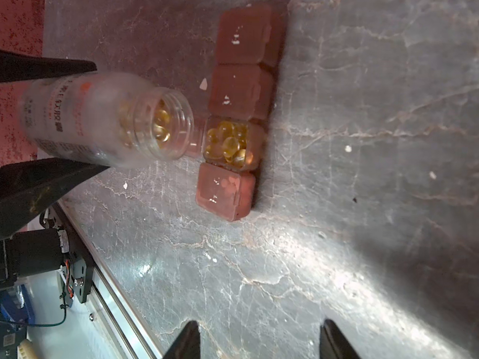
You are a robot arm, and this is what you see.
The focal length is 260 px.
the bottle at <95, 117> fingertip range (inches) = 5
